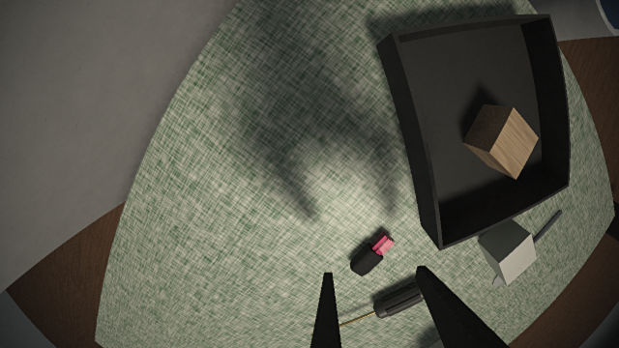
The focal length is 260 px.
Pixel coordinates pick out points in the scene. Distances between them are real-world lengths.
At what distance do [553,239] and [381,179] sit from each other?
0.811 ft

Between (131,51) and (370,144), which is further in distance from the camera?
(131,51)

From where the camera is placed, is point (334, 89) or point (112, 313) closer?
point (334, 89)

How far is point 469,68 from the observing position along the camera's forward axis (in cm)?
15.1

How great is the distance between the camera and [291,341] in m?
0.236

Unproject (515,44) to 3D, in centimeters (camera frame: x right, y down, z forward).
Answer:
(16.8, -10.5, 14.1)

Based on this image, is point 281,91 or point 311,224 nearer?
point 281,91

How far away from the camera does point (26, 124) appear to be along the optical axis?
0.584 feet

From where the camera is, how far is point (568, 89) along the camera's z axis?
14.8cm

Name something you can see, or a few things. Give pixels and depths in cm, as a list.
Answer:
- cube (501, 139): 13.0 cm
- tray (455, 105): 16.0 cm
- hex key (546, 226): 18.6 cm
- coin (497, 281): 20.8 cm
- plug (370, 254): 18.4 cm
- screwdriver (394, 303): 19.6 cm

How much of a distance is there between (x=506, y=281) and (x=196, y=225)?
27.5cm

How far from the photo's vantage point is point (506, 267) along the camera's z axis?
160 millimetres

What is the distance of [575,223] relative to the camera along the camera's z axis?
0.624 ft

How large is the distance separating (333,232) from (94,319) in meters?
2.228

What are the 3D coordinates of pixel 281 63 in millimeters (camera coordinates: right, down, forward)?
(-18, -74, 159)

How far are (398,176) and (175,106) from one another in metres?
0.174

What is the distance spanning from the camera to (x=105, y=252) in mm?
1001

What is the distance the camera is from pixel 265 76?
16.2cm
